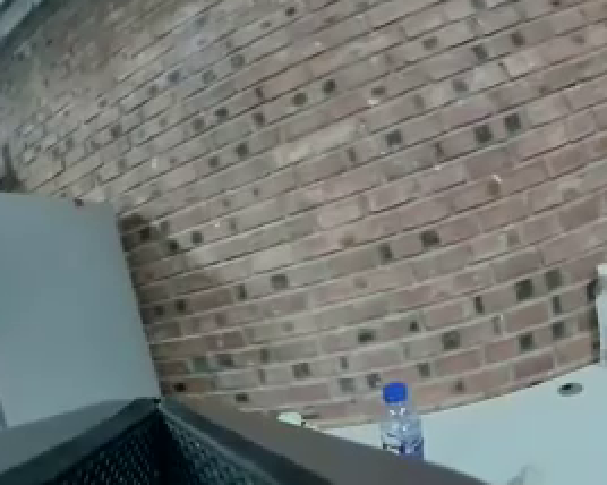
- Estimate the real-world distance between point column 284, row 148 and point column 381, row 402. Give it in cm.
= 67.6
- Camera distance of point column 14, row 282, in cm?
= 48.5
- I'd like to know the distance between point column 368, row 352 and point column 424, row 390. Give it in cm.
= 17.0
